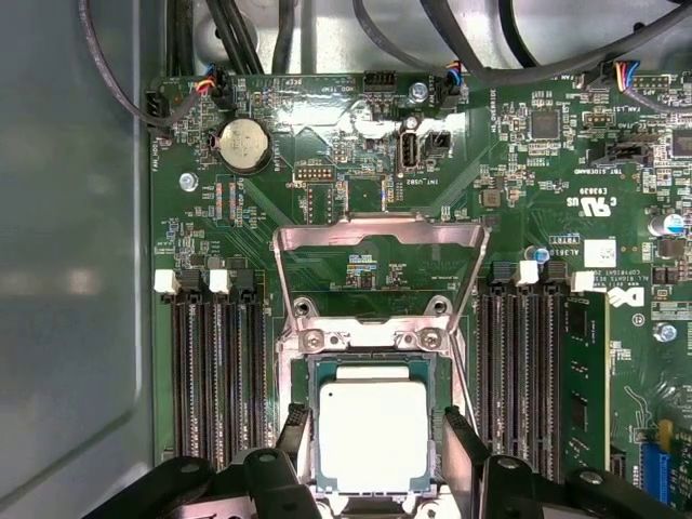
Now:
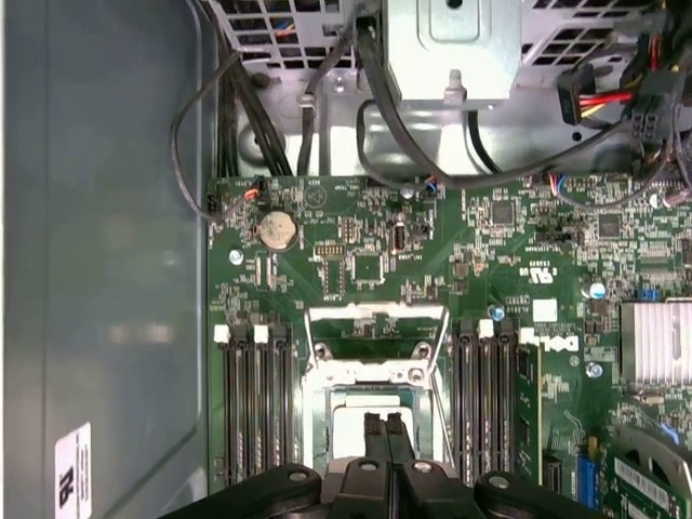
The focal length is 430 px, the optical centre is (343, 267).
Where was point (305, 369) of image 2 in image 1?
[281, 331]
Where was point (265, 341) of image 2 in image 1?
[225, 290]
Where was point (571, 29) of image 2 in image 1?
out of view
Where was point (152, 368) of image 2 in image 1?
[44, 317]
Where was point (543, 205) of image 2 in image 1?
[599, 114]
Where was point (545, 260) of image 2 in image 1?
[601, 186]
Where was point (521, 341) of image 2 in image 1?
[575, 289]
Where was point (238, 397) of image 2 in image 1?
[191, 369]
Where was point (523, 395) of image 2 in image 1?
[577, 363]
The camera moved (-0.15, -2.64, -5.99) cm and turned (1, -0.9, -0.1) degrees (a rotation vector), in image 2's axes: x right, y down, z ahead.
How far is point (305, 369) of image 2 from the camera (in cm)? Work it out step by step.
Match in image 1: (281, 331)
Lens distortion: small
Without the rotation = (281, 331) rotated by (-1, 0.9, 0.1) degrees = (288, 338)
Disparity in y = 338 − 369 = -31 px
Pixels from centre = 338 − 267 = 71 px
Depth = (focal length × move down − pixels from centre × move ahead) ÷ disparity = (430 × (-2.64) − 71 × (-5.99)) ÷ (-31) = (-1135.2 − (-425.29)) ÷ (-31) = -709.91 ÷ (-31) = 22.9 cm
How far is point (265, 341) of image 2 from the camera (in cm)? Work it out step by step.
Match in image 1: (225, 290)
Lens distortion: small
Without the rotation = (225, 290) rotated by (-1, 0.9, 0.1) degrees = (232, 297)
Disparity in y = 297 − 341 = -44 px
Pixels from centre = 297 − 267 = 30 px
Depth = (focal length × move down − pixels from centre × move ahead) ÷ disparity = (430 × (-2.64) − 30 × (-5.99)) ÷ (-44) = (-1135.2 − (-179.7)) ÷ (-44) = -955.5 ÷ (-44) = 21.7 cm
